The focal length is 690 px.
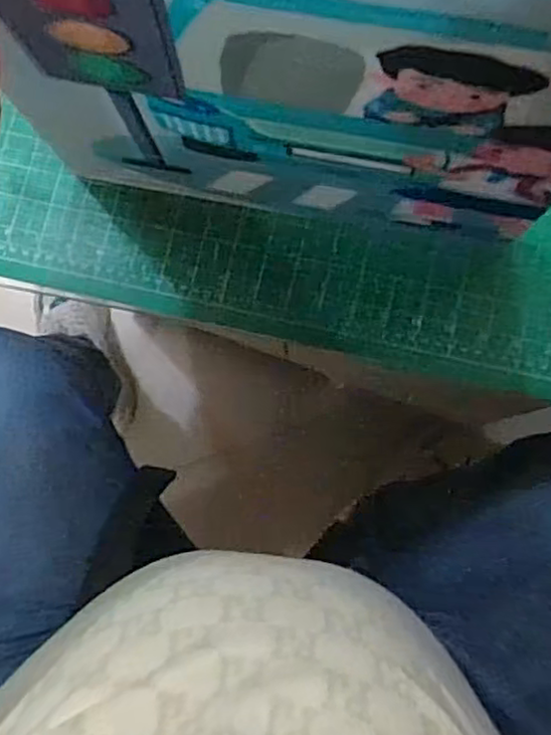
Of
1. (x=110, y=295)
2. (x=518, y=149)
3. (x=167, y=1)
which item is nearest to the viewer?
(x=167, y=1)

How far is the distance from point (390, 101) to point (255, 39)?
0.07 meters

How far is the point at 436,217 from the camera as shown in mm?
483

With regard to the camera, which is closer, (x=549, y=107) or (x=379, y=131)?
(x=549, y=107)

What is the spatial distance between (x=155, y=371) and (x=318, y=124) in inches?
30.43

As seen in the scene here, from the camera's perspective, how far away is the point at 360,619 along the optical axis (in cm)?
36.6

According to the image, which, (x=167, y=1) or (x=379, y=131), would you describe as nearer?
(x=167, y=1)

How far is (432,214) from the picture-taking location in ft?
1.58

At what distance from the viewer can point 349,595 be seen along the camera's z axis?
390 millimetres

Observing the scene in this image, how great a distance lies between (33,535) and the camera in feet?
1.76

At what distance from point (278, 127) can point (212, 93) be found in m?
0.04

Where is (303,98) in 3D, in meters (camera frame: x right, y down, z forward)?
(0.014, -0.139, 0.356)

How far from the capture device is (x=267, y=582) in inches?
15.04

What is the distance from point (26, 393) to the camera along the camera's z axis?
1.804ft

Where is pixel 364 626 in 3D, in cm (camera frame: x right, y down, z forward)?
(4.6, 13.6, 36.2)

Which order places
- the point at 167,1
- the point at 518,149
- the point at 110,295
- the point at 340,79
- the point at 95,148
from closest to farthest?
the point at 167,1
the point at 340,79
the point at 518,149
the point at 95,148
the point at 110,295

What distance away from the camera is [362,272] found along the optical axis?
527mm

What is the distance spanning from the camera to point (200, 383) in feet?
3.63

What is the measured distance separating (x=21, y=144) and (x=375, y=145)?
31.6cm

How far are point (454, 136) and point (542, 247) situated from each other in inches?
6.87

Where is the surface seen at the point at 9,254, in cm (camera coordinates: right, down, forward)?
(-21.2, -9.0, 54.5)

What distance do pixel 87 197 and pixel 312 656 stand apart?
1.281 ft
